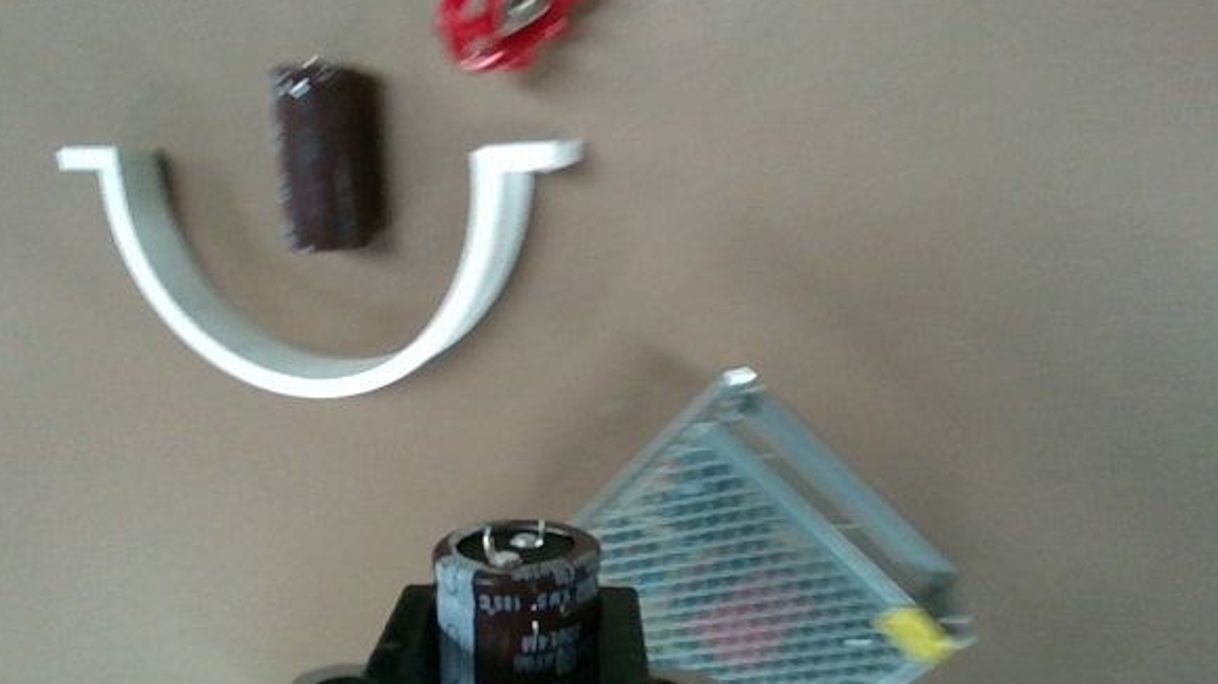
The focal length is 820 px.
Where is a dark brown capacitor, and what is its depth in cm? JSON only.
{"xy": [331, 144], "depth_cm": 27.1}
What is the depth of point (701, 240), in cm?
26.4
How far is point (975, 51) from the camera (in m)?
0.226
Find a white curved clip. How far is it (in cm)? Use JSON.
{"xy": [175, 285], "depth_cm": 31.6}
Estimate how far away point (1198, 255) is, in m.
0.224
